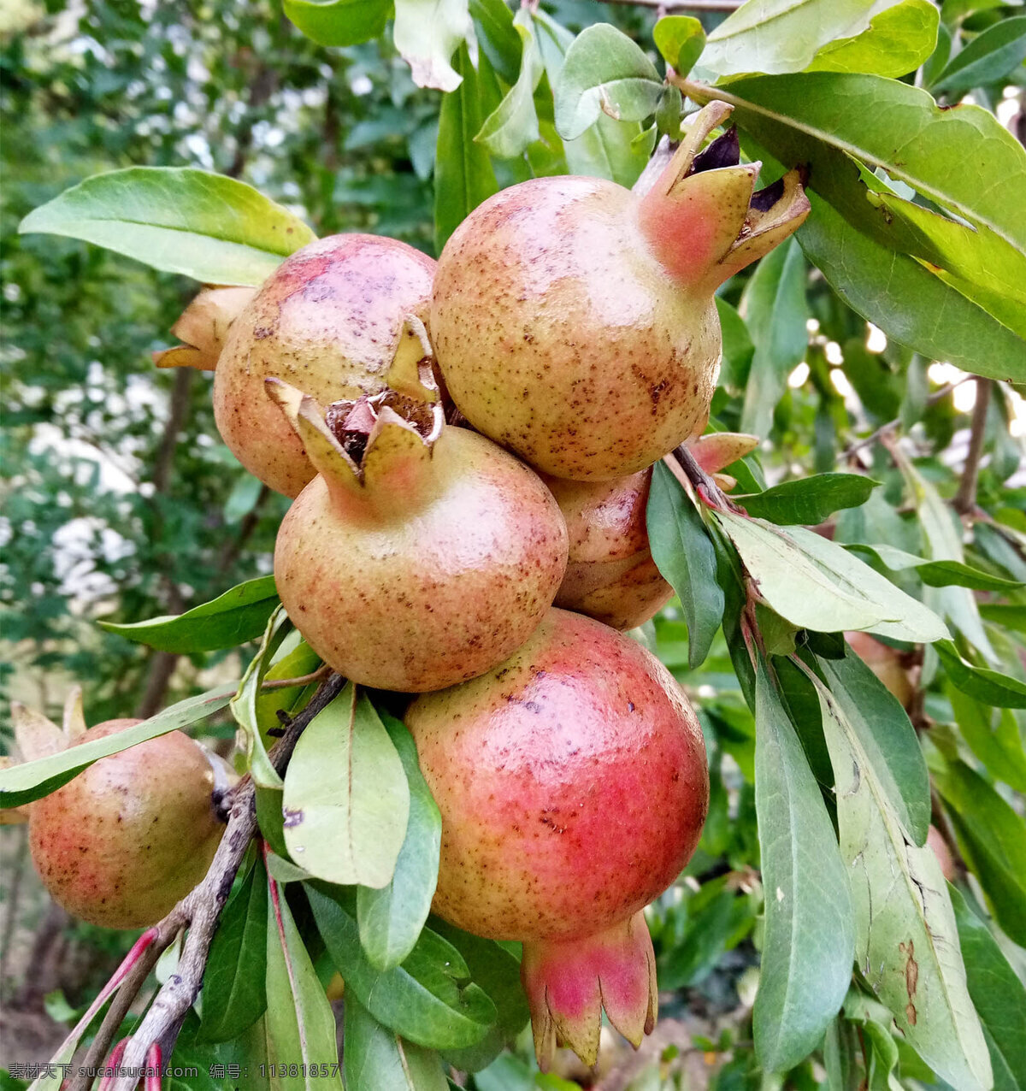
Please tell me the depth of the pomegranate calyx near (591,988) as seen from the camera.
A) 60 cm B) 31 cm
B)
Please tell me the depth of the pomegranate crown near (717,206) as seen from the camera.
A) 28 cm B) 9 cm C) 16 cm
A)
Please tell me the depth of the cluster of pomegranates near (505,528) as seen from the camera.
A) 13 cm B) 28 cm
B)
